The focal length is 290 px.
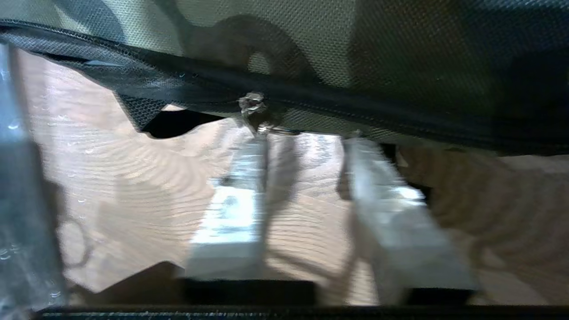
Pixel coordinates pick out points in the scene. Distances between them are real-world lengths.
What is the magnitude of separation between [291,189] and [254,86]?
7.85 inches

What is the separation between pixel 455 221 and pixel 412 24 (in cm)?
22.2

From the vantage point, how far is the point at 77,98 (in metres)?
0.389

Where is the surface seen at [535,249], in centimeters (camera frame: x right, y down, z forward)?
(20.7, 7.3, 23.7)

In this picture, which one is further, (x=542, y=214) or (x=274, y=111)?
(x=542, y=214)

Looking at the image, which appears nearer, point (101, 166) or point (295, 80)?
point (295, 80)

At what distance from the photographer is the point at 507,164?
0.755 ft

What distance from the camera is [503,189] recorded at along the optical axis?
23.5 cm

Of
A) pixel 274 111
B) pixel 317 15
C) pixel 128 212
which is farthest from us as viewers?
pixel 128 212

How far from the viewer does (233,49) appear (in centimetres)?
11.5

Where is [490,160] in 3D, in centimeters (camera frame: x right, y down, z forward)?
(16.8, -0.1, 23.4)

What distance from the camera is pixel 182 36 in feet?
0.400

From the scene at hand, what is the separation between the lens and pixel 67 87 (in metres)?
0.392

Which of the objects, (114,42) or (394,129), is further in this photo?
(114,42)

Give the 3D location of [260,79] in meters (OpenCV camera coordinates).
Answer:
(-0.010, -0.032, 0.112)

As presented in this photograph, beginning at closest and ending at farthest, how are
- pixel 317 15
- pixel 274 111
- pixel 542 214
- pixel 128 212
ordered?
pixel 317 15 → pixel 274 111 → pixel 542 214 → pixel 128 212

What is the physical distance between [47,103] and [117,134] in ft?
0.444

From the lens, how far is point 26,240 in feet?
1.444

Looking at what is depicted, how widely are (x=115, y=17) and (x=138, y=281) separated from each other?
40.3 centimetres

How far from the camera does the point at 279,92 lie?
0.358ft

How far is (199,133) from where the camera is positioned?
1.079ft

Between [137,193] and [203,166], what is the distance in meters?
0.118

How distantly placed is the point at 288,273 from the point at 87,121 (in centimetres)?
33.5
